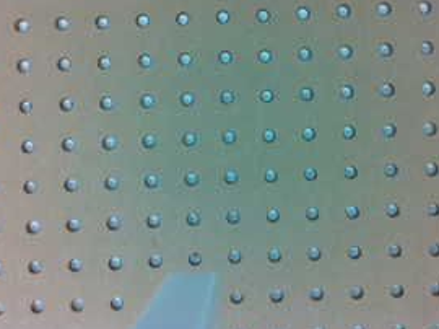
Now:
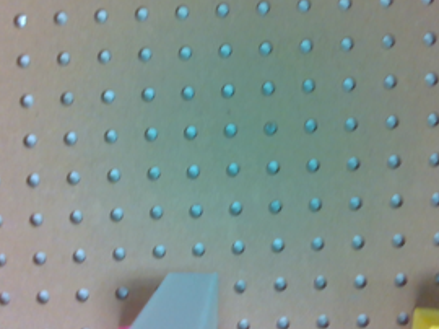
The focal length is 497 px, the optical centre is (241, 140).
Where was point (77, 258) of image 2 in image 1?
out of view
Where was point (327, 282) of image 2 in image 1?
out of view
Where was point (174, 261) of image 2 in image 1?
out of view
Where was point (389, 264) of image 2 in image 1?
out of view
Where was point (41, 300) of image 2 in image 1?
out of view
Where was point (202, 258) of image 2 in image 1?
out of view
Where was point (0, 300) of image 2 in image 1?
out of view
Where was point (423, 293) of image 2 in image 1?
out of view
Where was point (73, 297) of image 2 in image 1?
out of view
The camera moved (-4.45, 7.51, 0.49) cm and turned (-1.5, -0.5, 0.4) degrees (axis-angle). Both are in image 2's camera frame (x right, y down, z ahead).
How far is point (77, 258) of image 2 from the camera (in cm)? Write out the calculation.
In image 1: out of view, so can't triangulate
Depth ≈ 31.9 cm
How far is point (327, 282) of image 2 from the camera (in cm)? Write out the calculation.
In image 1: out of view, so can't triangulate
Depth ≈ 31.8 cm
